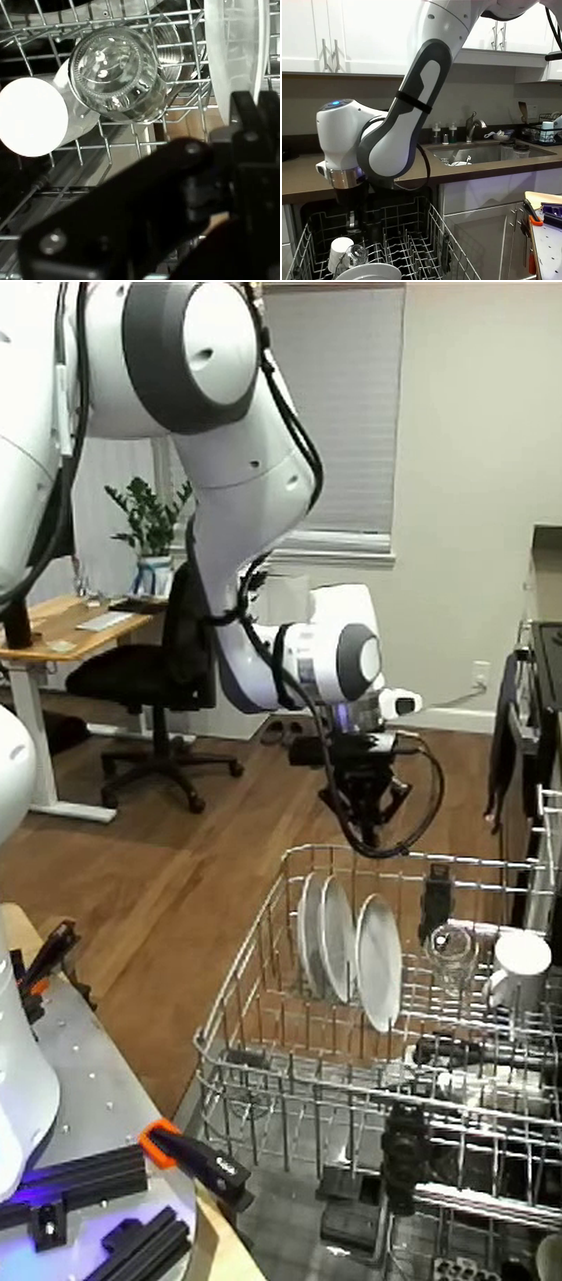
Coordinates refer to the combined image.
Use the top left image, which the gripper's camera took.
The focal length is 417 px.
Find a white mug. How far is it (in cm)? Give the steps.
Position in the image: (30, 117)
Opposite edges: (23, 77), (59, 146)
Apparent size = sqrt((59 - 23)**2 + (146 - 77)**2) = 78 px
Actual size ~ 7.8 cm
Distance = focal length * actual size / apparent size = 417 * 7.8 / 78 = 41.7 cm
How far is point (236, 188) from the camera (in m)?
0.096
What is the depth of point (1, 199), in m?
0.497
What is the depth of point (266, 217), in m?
0.085
